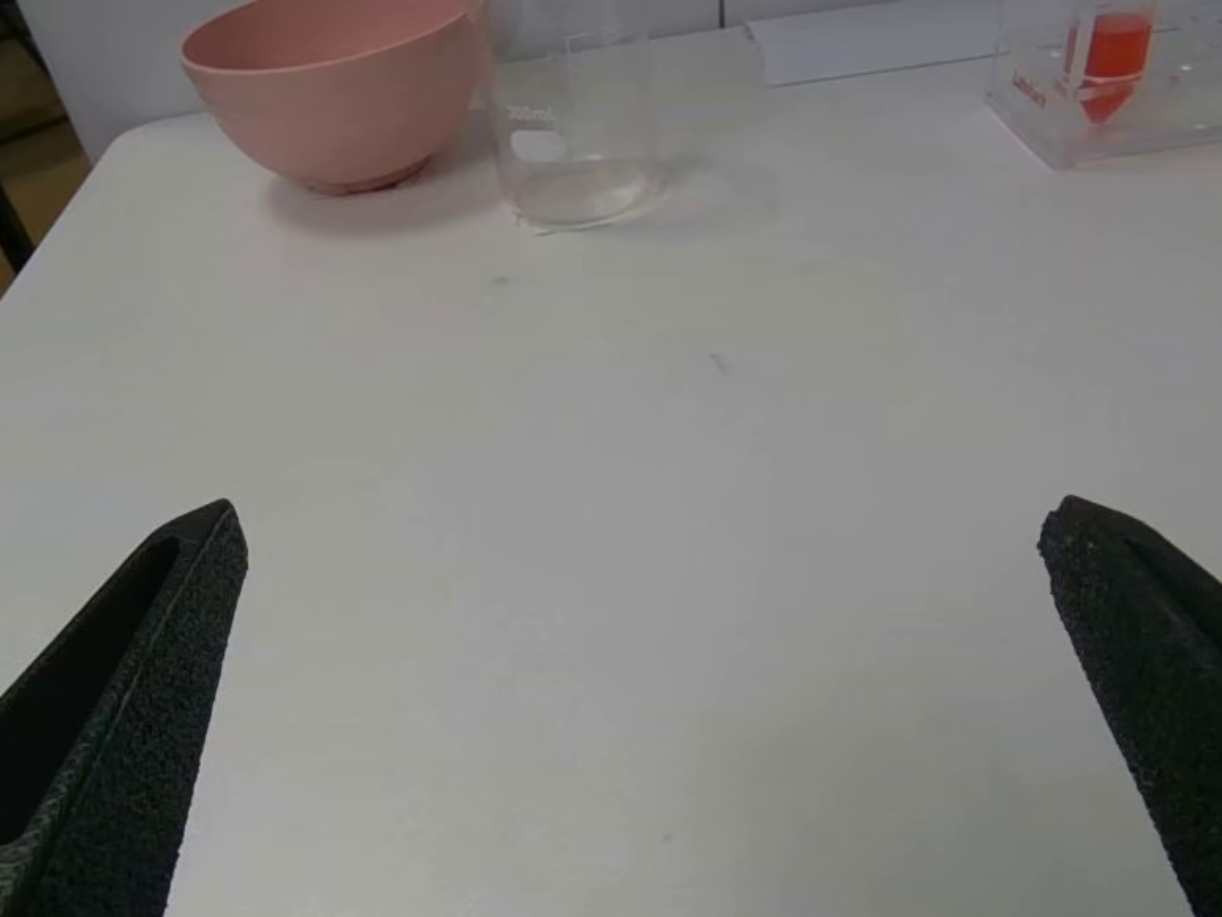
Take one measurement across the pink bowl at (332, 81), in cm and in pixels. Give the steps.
True size ≈ 12.6 cm
Edges: (201, 97), (471, 97)
Apparent size = 471 - 201 = 270 px
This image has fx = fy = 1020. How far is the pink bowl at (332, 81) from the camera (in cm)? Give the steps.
Distance = focal length * true size / apparent size = 1020 * 12.6 / 270 = 47.6 cm
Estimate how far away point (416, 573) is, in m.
0.312
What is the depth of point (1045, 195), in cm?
41.5
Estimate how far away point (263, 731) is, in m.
0.277
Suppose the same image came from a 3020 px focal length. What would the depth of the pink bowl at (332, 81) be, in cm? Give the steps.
Distance = focal length * true size / apparent size = 3020 * 12.6 / 270 = 140.9 cm
